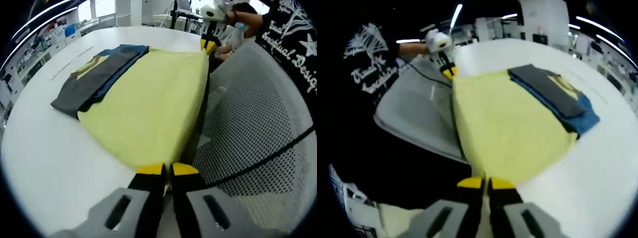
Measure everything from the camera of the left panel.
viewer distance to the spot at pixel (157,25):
228.8 cm
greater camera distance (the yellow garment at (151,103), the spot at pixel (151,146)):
The yellow garment at (151,103)
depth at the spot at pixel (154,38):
43.5 cm
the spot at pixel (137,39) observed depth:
43.2 cm
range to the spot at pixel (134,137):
16.3 cm
